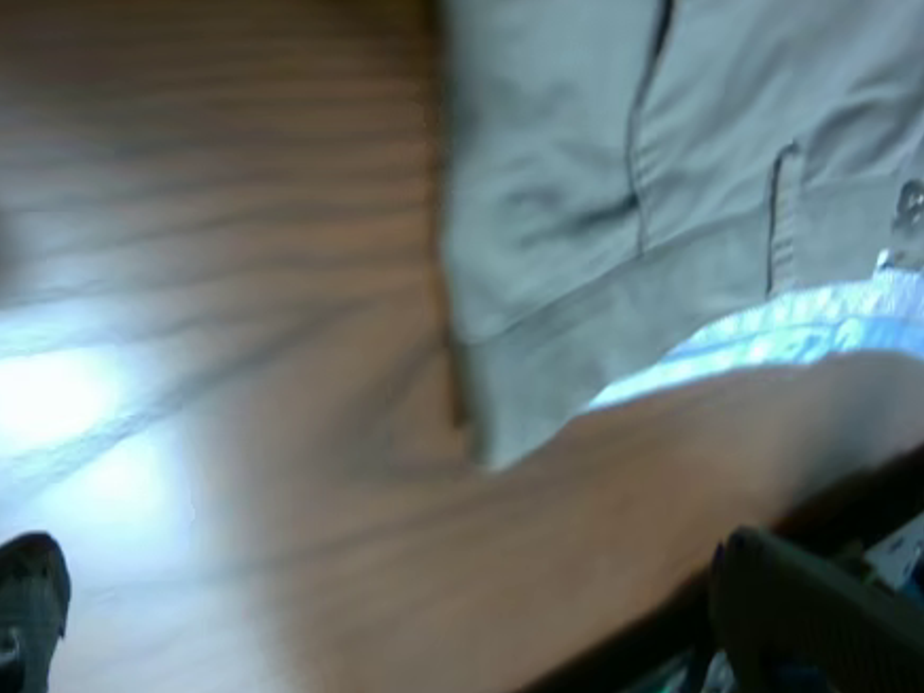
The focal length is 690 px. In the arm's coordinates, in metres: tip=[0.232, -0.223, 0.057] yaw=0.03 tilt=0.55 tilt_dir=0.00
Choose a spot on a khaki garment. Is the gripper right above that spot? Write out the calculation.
Khaki garment: pixel (759, 121)
Where the gripper would land: (220, 355)
Offset right in the image ≈ 0.172 m
Offset up in the image ≈ 0.034 m
Image right, in the arm's axes = (cos(yaw), sin(yaw)) = (cos(0.03), sin(0.03)) = (1.000, 0.030)
Image up, in the arm's axes = (-sin(yaw), cos(yaw)) = (-0.030, 1.000)
Move = offset right × image right + offset up × image up = 0.172 × (1.000, 0.030) + 0.034 × (-0.030, 1.000) = (0.171, 0.039) m
Target = tip + move = (0.232, -0.223) + (0.171, 0.039) = (0.403, -0.184) m
Distance to move = √(0.171² + 0.039²) = 0.175 m
Lined up (within 0.02 m)? 0.175 ≥ 0.02, so no
